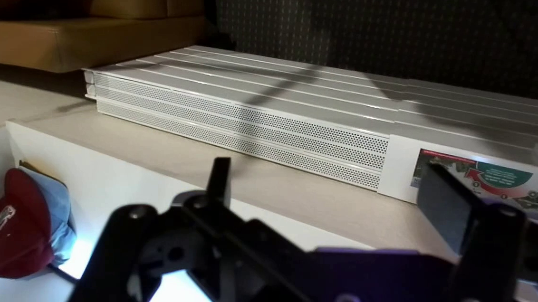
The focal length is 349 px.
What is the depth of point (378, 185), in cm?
63.9
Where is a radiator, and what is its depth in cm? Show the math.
Location: (264, 88)
Endpoints: (86, 90), (531, 159)
Apparent size = √((531 - 86)² + (159 - 90)²) = 450 px
True size ≈ 93.3 cm
Depth = focal length × true size / apparent size = 349 × 93.3 / 450 = 72.4 cm
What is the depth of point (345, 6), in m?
1.157
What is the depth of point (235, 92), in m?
0.754
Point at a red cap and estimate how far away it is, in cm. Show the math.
Location: (15, 226)
Endpoints: (12, 277), (21, 170)
Apparent size = √((21 - 12)² + (277 - 170)²) = 107 px
True size ≈ 22.7 cm
Depth = focal length × true size / apparent size = 349 × 22.7 / 107 = 74.0 cm
